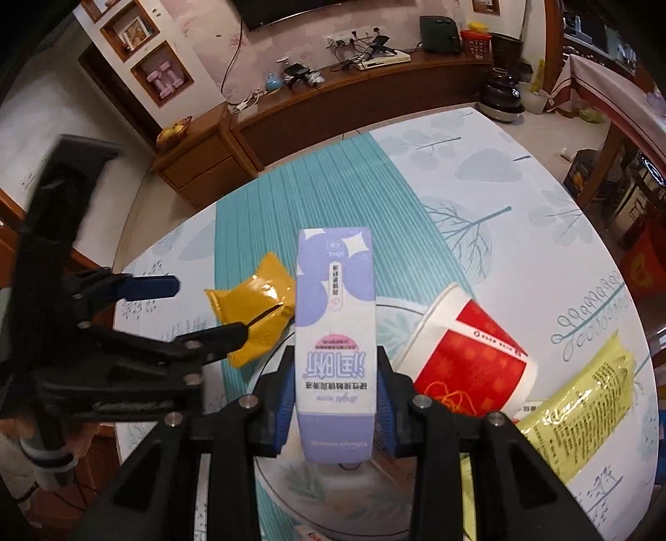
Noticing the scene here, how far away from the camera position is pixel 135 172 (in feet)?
6.456

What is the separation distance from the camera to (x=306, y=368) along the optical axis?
98mm

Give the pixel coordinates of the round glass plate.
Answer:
[291, 491]

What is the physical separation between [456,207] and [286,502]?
29.6cm

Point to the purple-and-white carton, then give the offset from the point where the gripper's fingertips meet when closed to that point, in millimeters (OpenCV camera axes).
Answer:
(335, 333), offset (0, -18, -28)

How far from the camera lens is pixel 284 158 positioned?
1.406m

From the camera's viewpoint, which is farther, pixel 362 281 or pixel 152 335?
pixel 152 335

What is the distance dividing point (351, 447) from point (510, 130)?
176.7 centimetres

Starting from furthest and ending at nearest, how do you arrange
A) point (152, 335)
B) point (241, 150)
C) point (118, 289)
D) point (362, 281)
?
point (241, 150), point (152, 335), point (118, 289), point (362, 281)

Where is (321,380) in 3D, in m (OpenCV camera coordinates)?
(-0.005, 0.037, 0.097)

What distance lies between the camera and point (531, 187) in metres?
0.193

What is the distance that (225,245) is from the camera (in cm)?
27.3

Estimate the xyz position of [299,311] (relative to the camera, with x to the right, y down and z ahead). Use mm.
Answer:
(-14, 10, 104)

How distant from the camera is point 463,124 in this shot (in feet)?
0.832

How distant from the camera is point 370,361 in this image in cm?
9.7

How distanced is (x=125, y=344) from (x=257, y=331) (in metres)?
0.115

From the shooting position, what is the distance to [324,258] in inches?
4.30

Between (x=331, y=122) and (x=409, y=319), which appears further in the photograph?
(x=331, y=122)

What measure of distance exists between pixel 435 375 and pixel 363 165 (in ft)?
0.764
